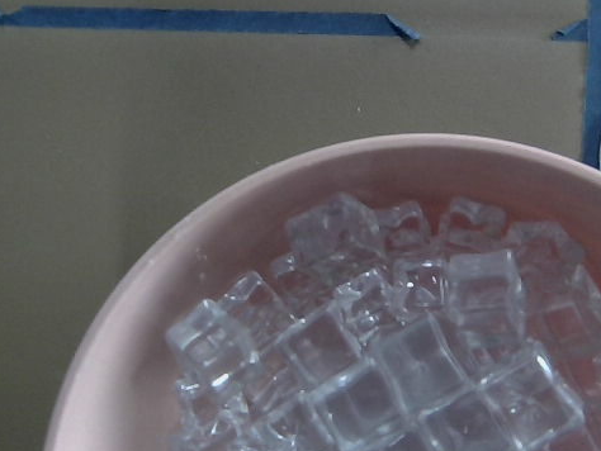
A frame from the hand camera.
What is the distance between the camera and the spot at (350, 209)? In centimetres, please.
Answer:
approx. 19.0 cm
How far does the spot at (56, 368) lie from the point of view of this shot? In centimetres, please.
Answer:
approx. 27.5 cm
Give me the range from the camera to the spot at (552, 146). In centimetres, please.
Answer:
approx. 24.2 cm
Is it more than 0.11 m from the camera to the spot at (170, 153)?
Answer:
yes
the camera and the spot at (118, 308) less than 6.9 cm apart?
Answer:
no
